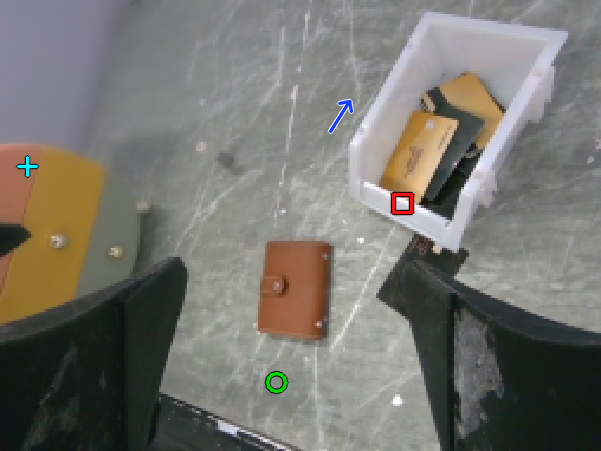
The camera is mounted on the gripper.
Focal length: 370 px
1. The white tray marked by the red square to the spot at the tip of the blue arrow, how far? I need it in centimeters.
About 17.4 cm
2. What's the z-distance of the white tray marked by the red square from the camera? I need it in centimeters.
About 33.8 cm
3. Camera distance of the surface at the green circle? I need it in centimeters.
About 41.1 cm
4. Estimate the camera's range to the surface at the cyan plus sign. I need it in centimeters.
About 42.9 cm
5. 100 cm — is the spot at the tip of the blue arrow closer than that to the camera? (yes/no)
Yes
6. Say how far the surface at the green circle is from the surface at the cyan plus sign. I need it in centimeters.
About 38.2 cm
